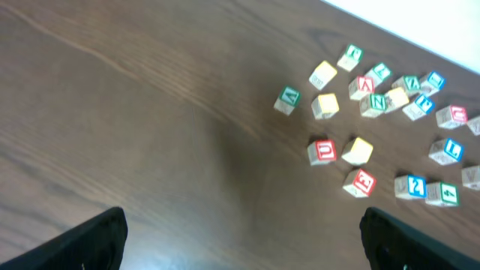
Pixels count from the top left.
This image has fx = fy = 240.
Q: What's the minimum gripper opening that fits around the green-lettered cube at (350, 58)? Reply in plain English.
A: About 3.2cm.
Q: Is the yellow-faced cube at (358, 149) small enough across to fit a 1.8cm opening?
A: Nope.
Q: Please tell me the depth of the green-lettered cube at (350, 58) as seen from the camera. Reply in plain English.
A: The depth is 43.6cm.
